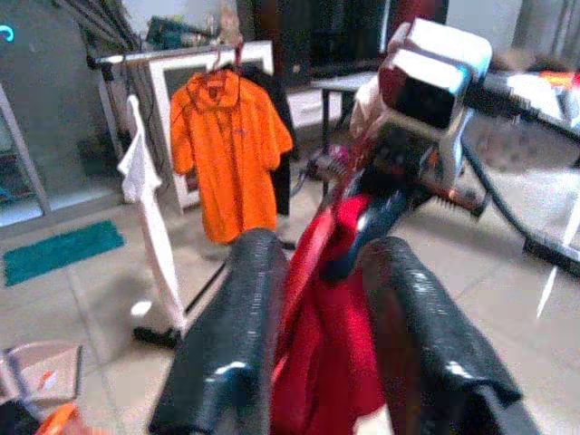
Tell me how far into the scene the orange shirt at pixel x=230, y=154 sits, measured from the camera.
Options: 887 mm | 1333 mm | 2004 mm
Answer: 1333 mm
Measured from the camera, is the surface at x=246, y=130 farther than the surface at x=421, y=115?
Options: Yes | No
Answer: Yes
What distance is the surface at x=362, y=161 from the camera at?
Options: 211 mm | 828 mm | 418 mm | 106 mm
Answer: 211 mm
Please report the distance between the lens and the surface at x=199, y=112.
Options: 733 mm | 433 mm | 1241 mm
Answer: 1241 mm
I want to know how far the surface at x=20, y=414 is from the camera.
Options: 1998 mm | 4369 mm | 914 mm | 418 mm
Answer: 914 mm
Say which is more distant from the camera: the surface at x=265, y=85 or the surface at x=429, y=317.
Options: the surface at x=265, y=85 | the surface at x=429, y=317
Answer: the surface at x=265, y=85
